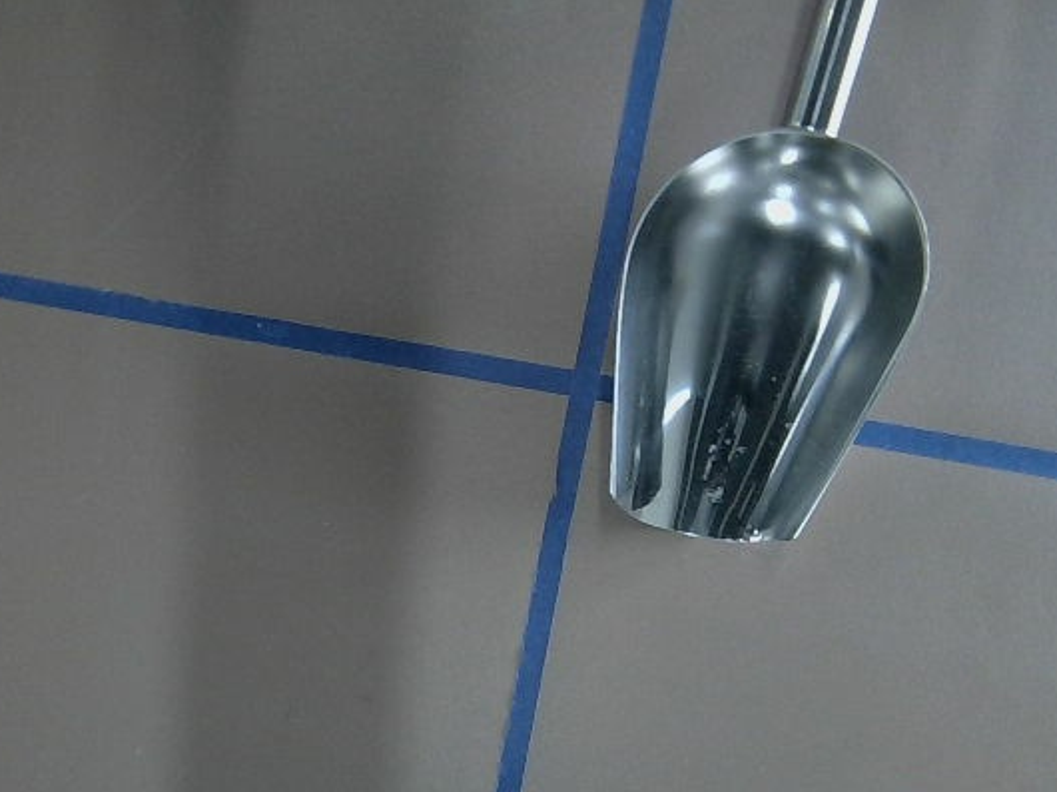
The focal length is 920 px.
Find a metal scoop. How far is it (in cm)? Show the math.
Location: (774, 278)
Edge pixels: (661, 193), (914, 315)
Span in pixels = sqrt((914 - 661)^2 + (315 - 193)^2) = 281 px
True span: about 9.2 cm
Depth = focal length * true span / span in pixels = 920 * 9.2 / 281 = 30.1 cm
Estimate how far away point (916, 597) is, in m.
0.352
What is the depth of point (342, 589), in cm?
36.5
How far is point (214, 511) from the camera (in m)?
0.365
